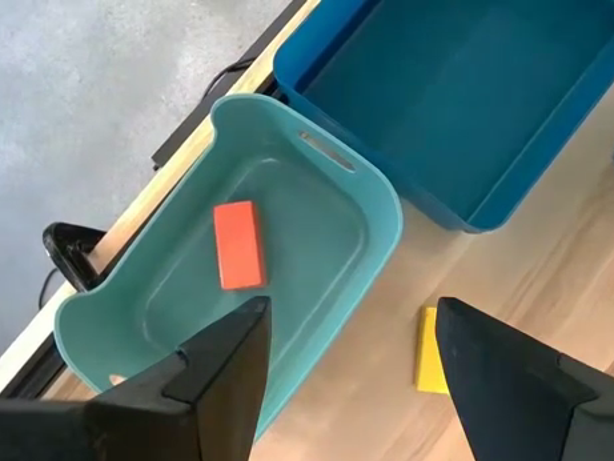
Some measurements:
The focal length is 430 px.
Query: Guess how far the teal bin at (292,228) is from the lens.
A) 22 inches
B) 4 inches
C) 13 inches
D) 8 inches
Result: C
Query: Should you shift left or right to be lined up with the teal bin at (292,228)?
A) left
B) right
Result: A
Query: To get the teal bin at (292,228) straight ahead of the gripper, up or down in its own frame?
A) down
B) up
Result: A
